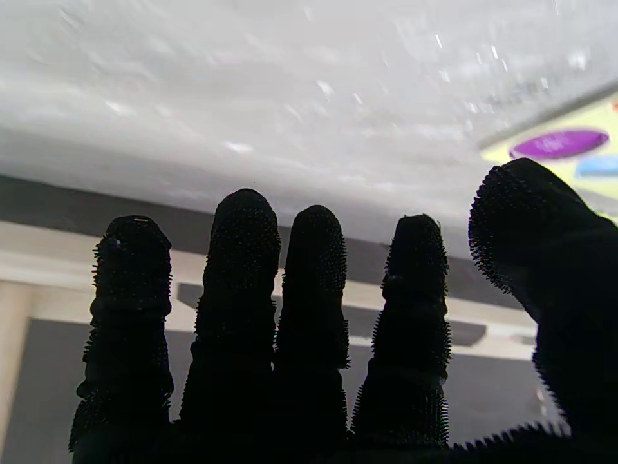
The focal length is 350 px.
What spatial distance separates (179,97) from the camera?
200 millimetres

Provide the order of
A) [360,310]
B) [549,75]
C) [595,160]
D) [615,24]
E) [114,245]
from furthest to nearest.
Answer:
1. [360,310]
2. [595,160]
3. [549,75]
4. [615,24]
5. [114,245]

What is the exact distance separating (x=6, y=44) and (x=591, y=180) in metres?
0.379

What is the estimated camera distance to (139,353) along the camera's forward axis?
0.309 feet

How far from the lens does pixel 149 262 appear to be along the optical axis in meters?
0.096

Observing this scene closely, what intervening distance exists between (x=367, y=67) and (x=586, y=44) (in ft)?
0.282

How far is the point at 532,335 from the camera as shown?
29.85 inches

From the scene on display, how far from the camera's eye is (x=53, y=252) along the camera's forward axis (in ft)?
1.234

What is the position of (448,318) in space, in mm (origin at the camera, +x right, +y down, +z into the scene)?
(251, 157, 651)

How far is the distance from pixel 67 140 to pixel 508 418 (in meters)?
0.846

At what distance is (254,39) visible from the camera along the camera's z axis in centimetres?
15.2

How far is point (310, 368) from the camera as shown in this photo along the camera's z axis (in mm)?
93

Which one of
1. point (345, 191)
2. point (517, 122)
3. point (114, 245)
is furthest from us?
point (345, 191)

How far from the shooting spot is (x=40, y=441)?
1.145ft

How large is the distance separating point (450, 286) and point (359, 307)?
0.671 ft

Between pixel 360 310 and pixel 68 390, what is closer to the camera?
pixel 68 390

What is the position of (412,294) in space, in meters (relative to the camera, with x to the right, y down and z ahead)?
(0.031, 0.019, 0.108)

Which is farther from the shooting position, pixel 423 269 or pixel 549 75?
pixel 549 75

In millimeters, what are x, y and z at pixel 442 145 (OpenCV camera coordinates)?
(88, -57, 240)

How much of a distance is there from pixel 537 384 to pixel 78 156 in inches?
35.47

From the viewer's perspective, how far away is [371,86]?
0.181 metres

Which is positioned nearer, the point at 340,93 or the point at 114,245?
the point at 114,245

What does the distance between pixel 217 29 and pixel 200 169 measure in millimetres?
179
